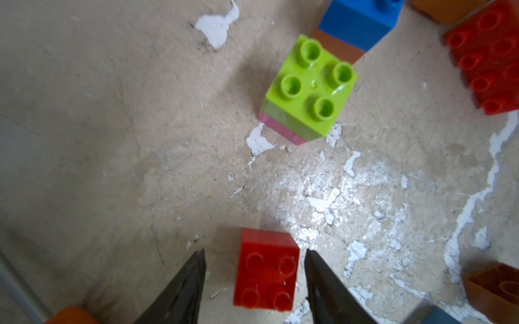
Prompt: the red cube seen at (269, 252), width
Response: 3.0 centimeters.

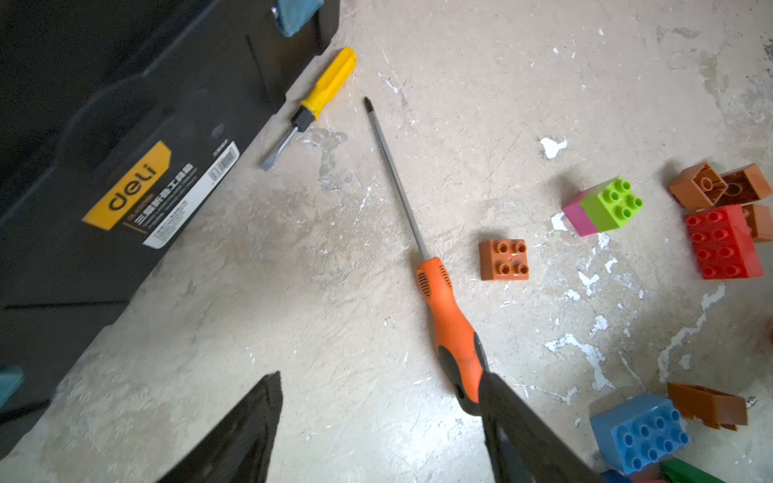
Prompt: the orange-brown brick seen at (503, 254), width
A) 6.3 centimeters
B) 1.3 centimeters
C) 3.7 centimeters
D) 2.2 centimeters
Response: C) 3.7 centimeters

